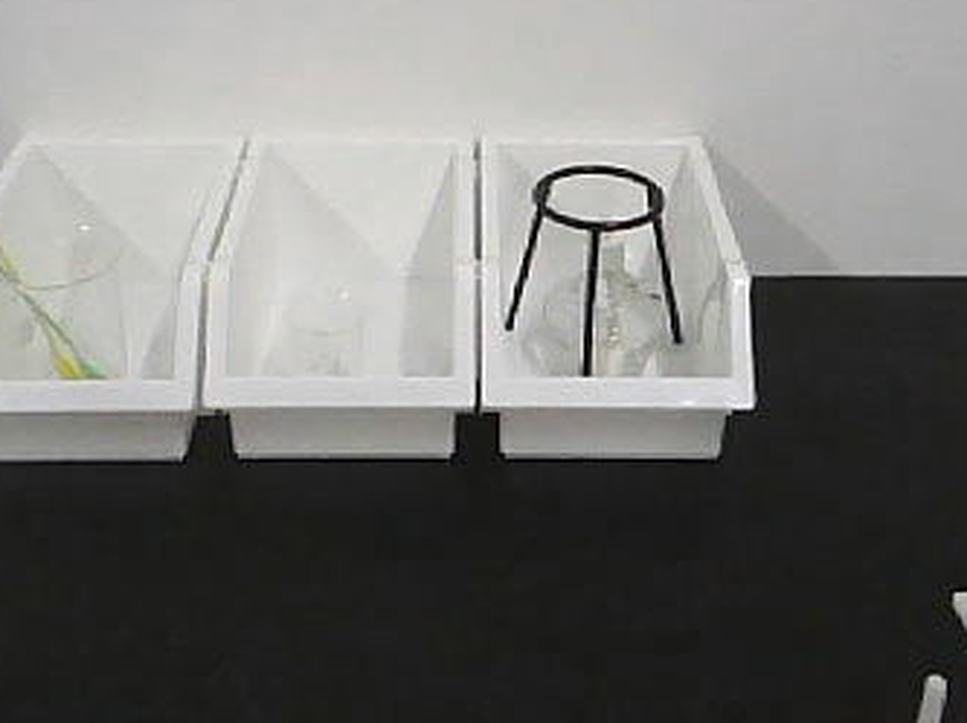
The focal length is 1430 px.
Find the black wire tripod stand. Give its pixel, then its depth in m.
(544, 181), 0.989 m
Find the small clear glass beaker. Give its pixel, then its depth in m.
(326, 317), 0.970 m
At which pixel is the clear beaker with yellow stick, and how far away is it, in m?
(71, 300), 0.990 m
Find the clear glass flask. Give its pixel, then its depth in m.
(631, 338), 0.920 m
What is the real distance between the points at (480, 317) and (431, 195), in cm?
19.0
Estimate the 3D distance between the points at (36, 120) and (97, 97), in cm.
4.7
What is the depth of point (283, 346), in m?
0.946
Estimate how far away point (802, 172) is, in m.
0.995
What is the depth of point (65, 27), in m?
0.951
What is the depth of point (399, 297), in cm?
101.3
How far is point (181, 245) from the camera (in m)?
1.007
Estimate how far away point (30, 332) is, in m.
0.893
